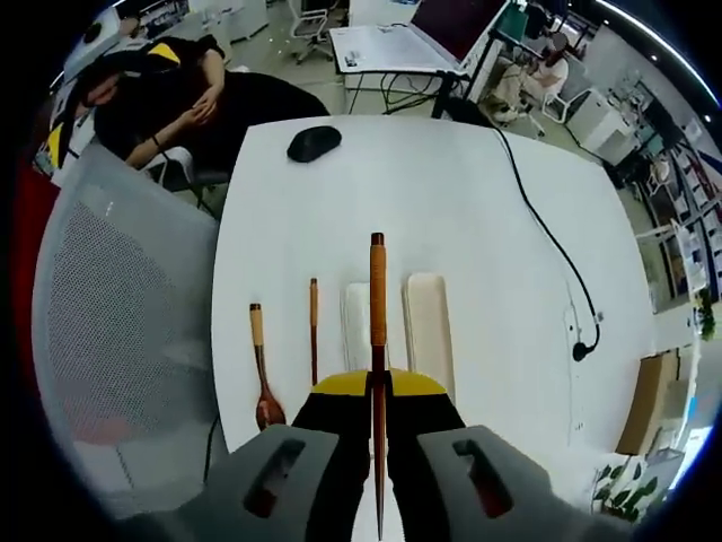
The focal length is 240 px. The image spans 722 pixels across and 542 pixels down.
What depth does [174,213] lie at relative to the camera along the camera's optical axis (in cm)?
24.8

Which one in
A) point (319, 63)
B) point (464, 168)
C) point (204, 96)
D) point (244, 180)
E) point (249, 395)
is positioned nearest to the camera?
point (249, 395)

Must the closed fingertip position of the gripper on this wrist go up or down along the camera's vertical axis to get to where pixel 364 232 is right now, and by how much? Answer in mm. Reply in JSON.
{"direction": "up", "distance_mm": 100}

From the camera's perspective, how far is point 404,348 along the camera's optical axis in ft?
0.935

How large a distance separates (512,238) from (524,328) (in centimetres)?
15.2

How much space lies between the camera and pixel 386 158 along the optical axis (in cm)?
38.8

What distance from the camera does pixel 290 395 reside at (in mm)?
251

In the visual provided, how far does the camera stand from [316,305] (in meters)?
0.292

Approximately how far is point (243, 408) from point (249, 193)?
1.060 feet

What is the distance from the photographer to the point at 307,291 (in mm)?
299

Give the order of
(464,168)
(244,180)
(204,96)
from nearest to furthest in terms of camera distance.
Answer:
(244,180)
(464,168)
(204,96)

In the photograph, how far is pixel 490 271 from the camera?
0.334m

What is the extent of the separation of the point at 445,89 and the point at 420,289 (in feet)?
1.991

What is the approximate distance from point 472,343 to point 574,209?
448 mm

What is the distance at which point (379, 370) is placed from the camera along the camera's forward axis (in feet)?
0.366

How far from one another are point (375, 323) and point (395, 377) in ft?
0.105

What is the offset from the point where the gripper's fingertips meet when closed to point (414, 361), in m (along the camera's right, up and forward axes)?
(0.039, -0.065, 0.146)

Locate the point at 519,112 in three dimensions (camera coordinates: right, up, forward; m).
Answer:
(1.329, 1.379, 1.540)

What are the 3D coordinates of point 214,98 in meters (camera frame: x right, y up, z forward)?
(-0.517, 0.539, 0.506)

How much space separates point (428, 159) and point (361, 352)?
0.341 m

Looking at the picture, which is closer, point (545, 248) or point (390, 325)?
point (390, 325)

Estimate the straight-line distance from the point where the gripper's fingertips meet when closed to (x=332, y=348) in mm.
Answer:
170

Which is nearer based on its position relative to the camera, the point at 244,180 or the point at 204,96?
the point at 244,180

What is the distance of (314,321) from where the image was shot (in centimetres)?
28.5

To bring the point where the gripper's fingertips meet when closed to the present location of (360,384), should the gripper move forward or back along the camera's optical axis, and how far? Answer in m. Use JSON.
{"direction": "back", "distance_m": 0.036}

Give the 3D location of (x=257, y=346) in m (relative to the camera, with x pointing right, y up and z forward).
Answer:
(-0.145, -0.103, 0.262)

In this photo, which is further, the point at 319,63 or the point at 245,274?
the point at 319,63
